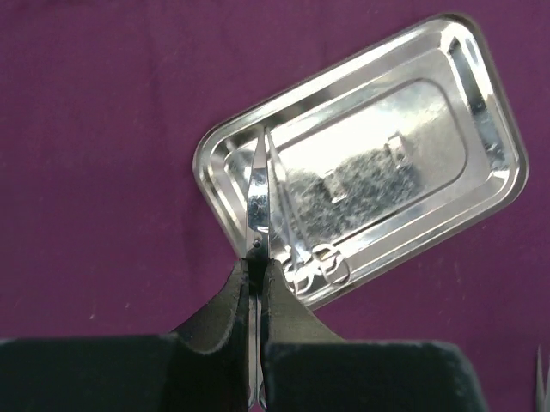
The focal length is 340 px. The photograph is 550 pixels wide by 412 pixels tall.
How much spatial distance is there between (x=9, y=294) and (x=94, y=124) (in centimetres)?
15.0

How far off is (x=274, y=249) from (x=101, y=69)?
18.8cm

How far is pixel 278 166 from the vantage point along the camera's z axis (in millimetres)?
264

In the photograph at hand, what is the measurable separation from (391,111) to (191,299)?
0.223 metres

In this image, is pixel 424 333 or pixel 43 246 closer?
pixel 43 246

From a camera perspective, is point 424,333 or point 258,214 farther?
point 424,333

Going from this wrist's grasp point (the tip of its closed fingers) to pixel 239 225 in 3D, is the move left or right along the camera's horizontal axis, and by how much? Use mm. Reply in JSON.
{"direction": "left", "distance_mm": 25}

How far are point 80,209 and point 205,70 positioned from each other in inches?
5.66

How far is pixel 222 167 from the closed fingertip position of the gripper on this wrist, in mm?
130

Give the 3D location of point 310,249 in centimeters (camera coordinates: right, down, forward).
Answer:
(2.5, 3.3, 27.5)

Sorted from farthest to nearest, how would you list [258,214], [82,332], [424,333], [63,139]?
[424,333], [82,332], [63,139], [258,214]

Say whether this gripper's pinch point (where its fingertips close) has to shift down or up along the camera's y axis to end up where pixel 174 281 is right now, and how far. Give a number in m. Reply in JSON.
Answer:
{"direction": "down", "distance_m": 0.034}

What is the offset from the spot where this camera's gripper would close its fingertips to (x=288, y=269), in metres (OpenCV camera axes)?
(0.014, 0.026, 0.126)

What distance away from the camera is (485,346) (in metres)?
0.306

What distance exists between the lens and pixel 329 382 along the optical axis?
0.102 ft

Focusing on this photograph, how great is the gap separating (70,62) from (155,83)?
6.1cm

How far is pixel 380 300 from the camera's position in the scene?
29.0 cm

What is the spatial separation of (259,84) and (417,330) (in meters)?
0.249

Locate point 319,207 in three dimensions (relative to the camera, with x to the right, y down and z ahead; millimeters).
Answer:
(31, -1, 272)

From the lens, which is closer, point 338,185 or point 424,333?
point 338,185

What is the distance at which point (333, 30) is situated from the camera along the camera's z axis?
25.5 cm

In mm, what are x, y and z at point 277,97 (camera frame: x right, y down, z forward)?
(-3, -85, 256)

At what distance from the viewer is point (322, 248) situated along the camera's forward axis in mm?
276

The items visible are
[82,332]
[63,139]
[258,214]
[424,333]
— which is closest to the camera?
[258,214]

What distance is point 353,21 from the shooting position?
256 millimetres

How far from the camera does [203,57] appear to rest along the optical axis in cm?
24.9

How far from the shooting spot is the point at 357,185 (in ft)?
0.898
